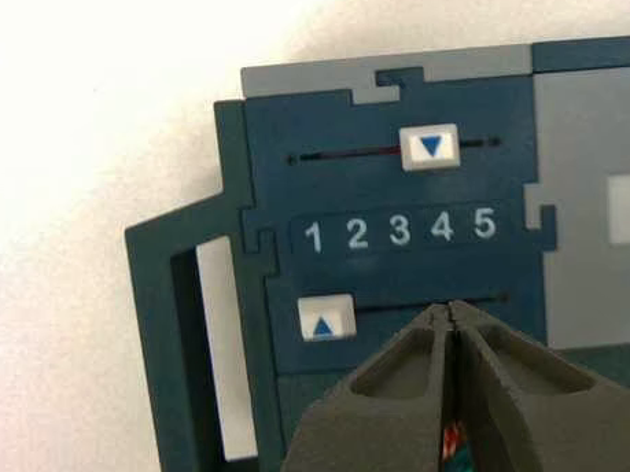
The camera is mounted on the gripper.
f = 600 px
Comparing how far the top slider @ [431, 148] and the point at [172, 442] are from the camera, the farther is the point at [172, 442].
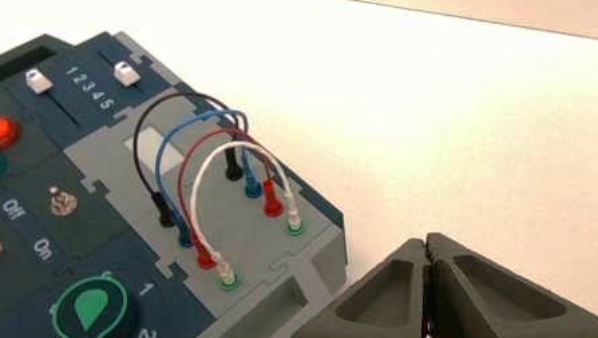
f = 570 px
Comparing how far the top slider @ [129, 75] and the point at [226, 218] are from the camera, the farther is the top slider @ [129, 75].
